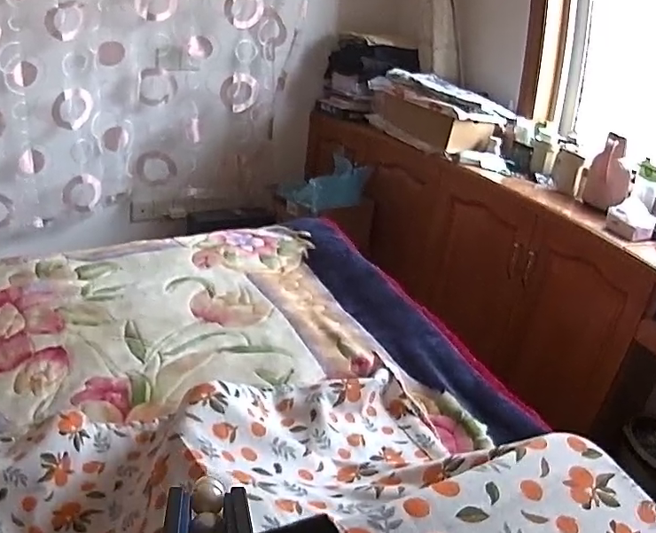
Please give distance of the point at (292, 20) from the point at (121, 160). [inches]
The point at (292, 20) and the point at (121, 160) are 34.3 inches apart.
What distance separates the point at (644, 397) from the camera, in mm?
From where the picture was taken, the point at (644, 397) is about 1479 millimetres away.
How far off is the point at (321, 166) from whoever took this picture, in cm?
Along the camera's viewing axis, the point at (321, 166) is 225.4 centimetres out.
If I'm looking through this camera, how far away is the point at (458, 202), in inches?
From the viewpoint of this photo, the point at (458, 202) is 66.8 inches away.
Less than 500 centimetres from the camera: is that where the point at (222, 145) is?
yes
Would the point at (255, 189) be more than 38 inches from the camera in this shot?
yes
